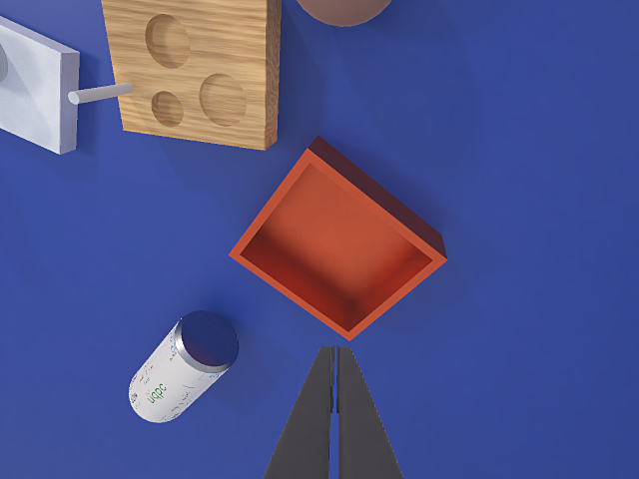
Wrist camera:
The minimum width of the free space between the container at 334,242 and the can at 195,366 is 4 in.
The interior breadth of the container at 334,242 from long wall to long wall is 4 in.
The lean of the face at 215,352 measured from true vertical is 0°.
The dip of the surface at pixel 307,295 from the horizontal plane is 89°.
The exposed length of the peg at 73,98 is 2 in.
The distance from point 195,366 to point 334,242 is 7 in.
